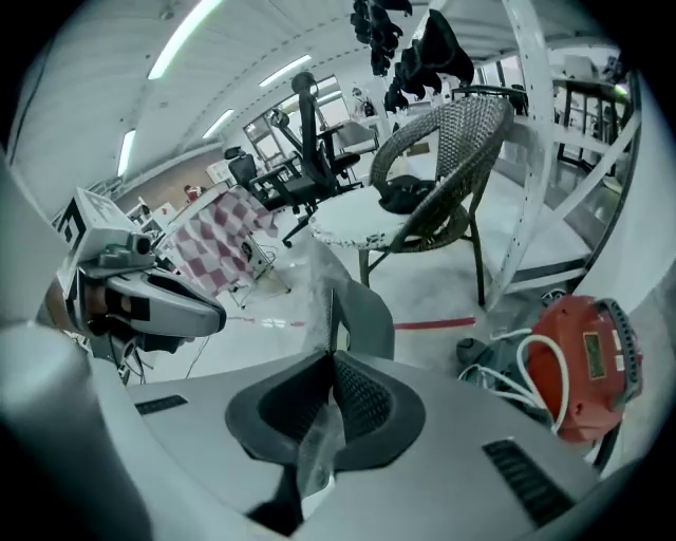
<question>What is the depth value of the point at [315, 223]?</question>
<answer>18.0 inches</answer>
<question>From the camera, how far is the point at [311, 207]?</question>
<answer>50.5 inches</answer>
<question>Please report the distance between the lens and the point at [482, 317].</question>
<answer>18.2 inches</answer>
